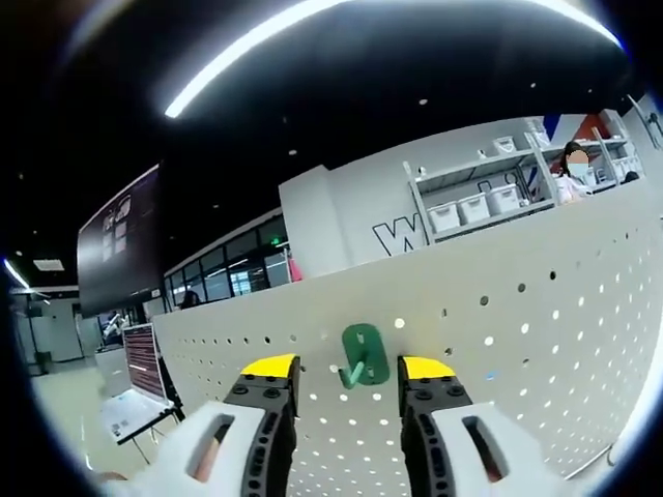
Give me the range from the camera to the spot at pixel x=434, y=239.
approx. 73.3 inches

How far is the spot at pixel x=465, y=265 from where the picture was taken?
approx. 4.3 inches

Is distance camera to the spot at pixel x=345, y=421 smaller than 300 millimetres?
yep

